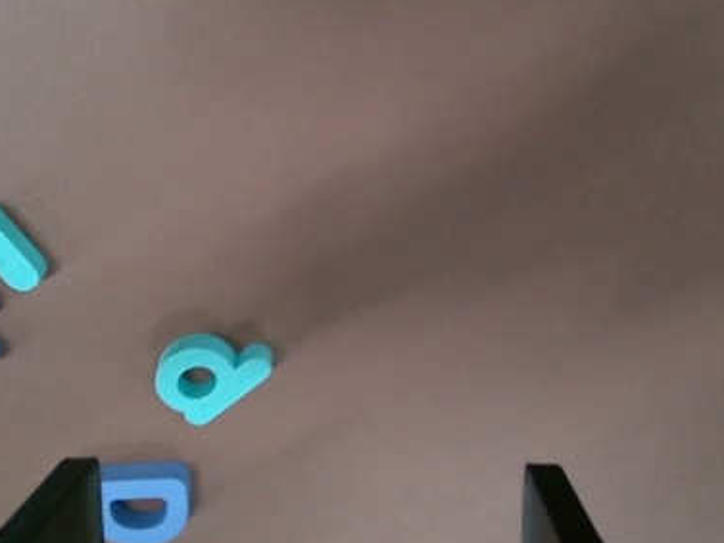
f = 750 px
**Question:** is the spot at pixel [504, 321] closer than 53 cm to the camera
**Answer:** Yes

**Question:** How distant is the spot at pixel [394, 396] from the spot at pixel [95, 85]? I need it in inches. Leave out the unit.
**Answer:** 5.1

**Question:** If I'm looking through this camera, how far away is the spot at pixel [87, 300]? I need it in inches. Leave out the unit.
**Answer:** 8.5

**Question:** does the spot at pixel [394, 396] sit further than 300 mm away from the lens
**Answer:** No

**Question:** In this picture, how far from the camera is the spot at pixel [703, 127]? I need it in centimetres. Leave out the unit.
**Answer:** 20.8

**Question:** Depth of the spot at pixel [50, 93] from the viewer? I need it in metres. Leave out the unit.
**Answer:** 0.188

